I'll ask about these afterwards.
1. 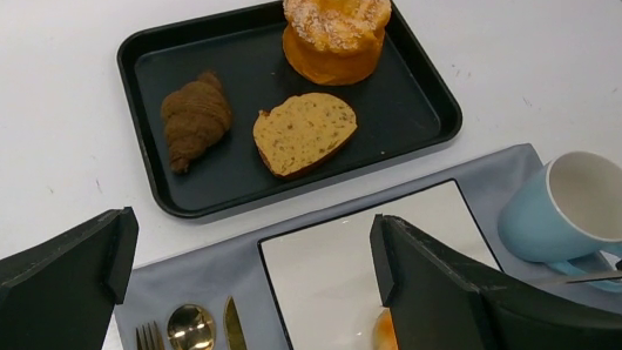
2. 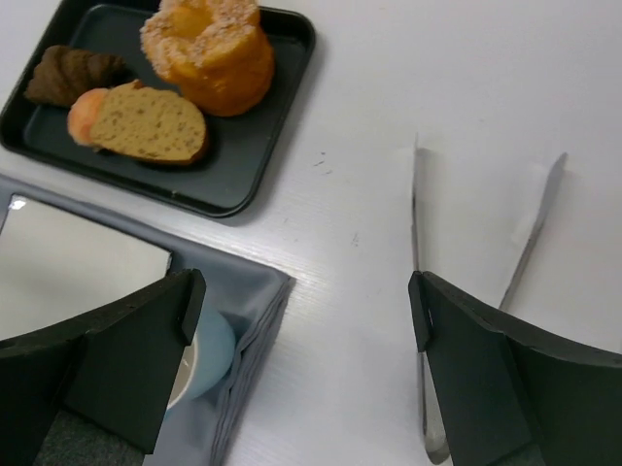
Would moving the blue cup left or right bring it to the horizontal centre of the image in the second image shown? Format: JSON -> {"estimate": "right"}
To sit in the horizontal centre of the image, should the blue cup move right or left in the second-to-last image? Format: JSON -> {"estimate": "left"}
